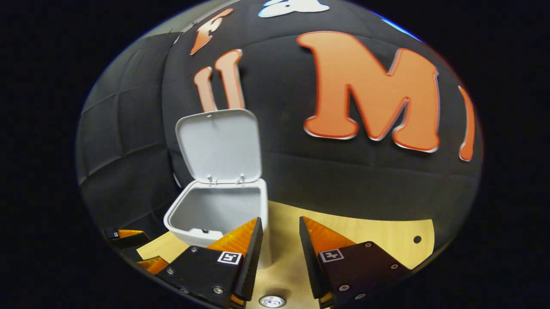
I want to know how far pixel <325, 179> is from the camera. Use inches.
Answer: 14.5 in
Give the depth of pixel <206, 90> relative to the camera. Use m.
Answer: 0.356 m
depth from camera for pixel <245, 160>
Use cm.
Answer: 31.8 cm
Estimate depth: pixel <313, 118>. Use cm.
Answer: 29.5 cm
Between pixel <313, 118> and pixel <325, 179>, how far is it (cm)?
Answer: 19.4 cm
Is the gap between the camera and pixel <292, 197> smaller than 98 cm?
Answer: yes
